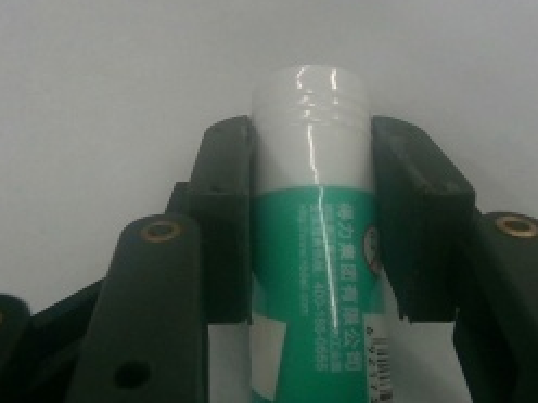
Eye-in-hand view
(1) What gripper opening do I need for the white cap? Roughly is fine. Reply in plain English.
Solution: Probably around 1in.
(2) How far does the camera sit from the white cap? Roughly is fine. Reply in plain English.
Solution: Looks like 4in.
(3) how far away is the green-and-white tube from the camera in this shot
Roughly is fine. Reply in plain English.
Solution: About 3in from the camera.
